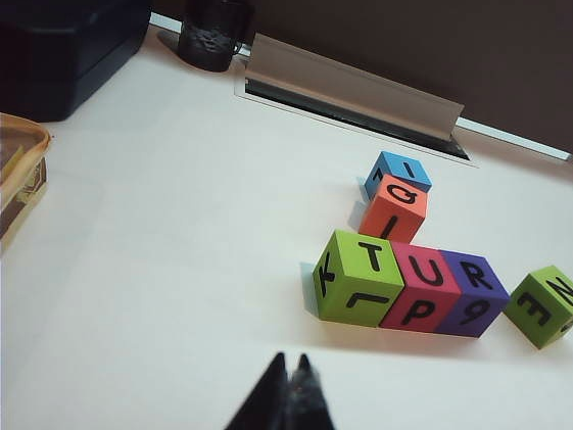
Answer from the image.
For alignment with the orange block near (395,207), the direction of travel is right.
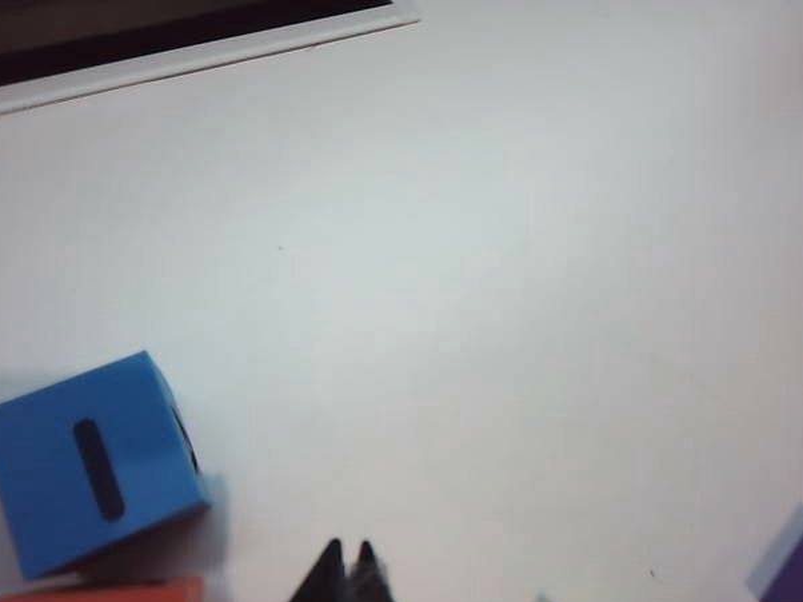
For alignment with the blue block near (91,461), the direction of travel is left.
